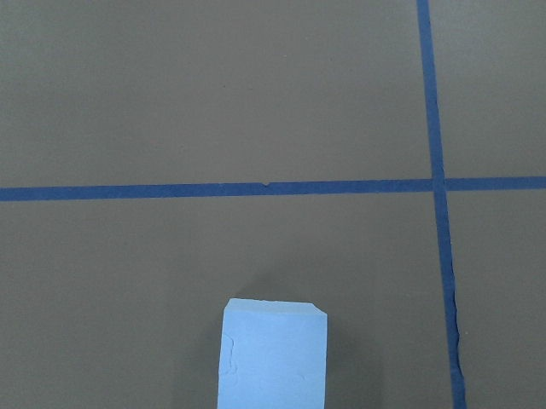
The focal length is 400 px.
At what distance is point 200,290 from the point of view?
29.2cm

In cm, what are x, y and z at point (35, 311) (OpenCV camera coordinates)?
(-17.1, 7.6, 28.4)

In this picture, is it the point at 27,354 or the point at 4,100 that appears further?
the point at 4,100

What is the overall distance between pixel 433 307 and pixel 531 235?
98mm

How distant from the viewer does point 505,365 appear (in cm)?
29.5

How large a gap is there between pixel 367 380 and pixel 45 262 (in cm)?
25.0

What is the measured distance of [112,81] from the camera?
30.9 cm

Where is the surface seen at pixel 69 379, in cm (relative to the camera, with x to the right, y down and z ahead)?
(-14.4, 12.3, 28.0)

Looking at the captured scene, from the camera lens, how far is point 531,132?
31.9 centimetres

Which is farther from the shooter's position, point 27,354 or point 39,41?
point 39,41

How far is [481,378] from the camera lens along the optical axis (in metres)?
0.293

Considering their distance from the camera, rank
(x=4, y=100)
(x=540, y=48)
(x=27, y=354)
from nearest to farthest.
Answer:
(x=27, y=354)
(x=4, y=100)
(x=540, y=48)

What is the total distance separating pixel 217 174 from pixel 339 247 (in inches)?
4.27

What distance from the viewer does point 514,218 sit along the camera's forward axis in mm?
310

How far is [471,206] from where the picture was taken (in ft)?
1.015

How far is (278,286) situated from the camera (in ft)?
0.966

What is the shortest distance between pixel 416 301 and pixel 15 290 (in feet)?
0.967

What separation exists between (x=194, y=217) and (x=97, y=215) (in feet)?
0.236

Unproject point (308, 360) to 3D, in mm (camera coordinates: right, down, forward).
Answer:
(20, 87, 225)

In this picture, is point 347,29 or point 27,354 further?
point 347,29

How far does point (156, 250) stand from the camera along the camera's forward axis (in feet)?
0.964

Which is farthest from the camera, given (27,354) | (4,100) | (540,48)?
(540,48)

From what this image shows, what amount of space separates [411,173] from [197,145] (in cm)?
16.8
